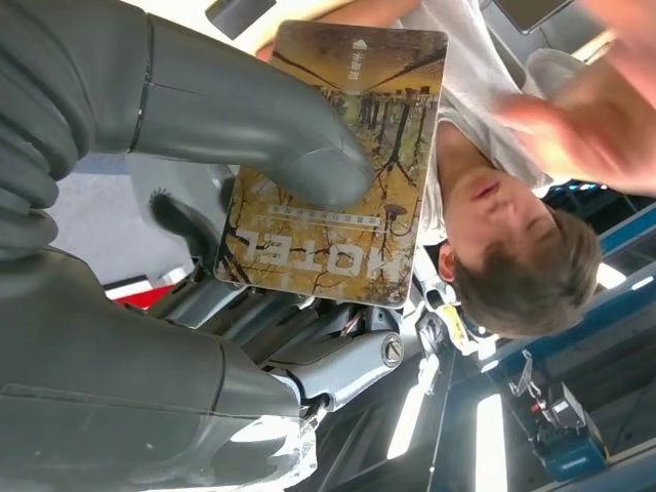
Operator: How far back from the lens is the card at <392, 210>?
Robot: It's roughly 4.7 in from the lens.
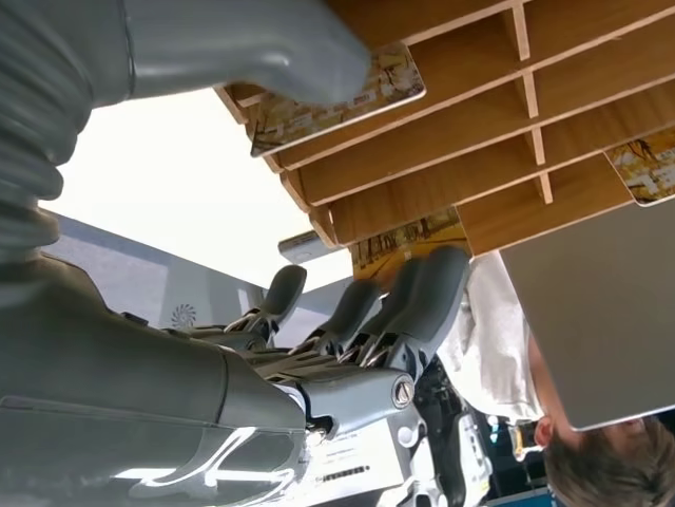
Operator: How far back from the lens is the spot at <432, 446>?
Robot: It's roughly 71.1 in from the lens.
